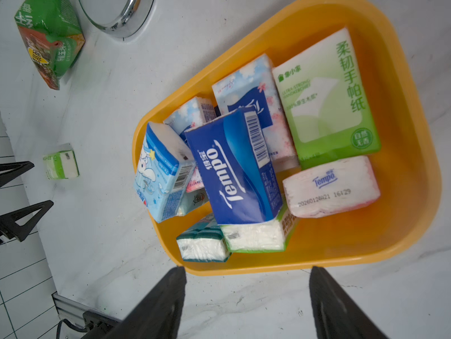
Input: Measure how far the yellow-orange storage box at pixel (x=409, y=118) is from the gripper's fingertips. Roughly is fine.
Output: 12 cm
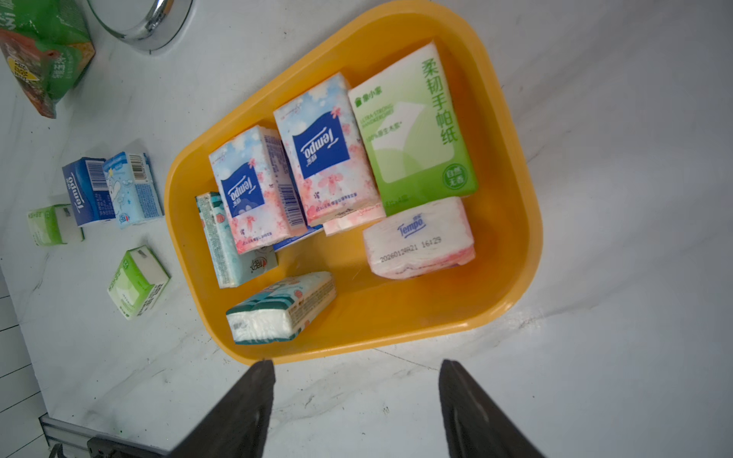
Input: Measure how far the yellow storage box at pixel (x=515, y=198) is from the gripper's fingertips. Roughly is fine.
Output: 11 cm
